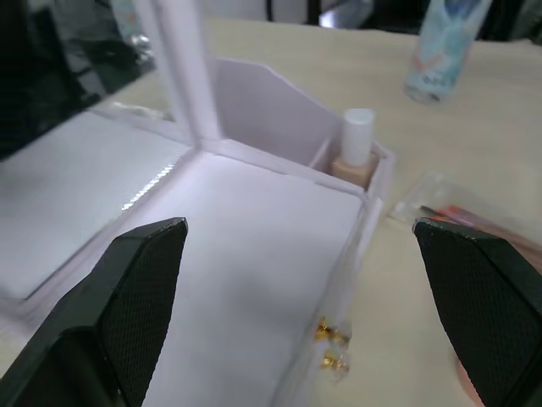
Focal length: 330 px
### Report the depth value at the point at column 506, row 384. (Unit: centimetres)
Estimated at 6.3 cm.

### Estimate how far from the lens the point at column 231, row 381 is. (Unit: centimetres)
The camera is 13.9 cm from the point at column 231, row 381.

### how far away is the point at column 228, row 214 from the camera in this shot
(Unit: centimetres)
Approximately 20.7 cm.

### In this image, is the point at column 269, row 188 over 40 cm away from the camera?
No

